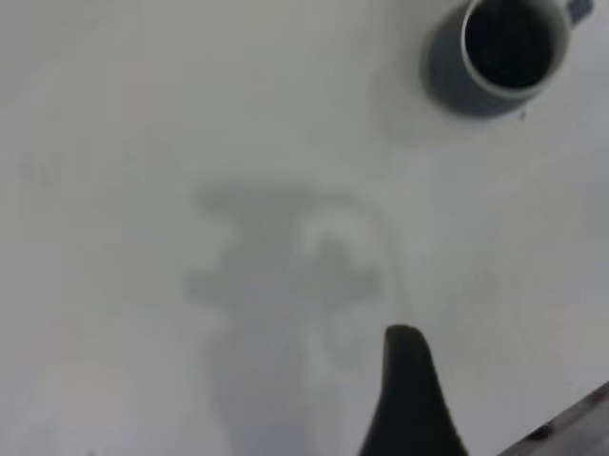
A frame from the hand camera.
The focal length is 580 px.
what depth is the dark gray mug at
45 cm

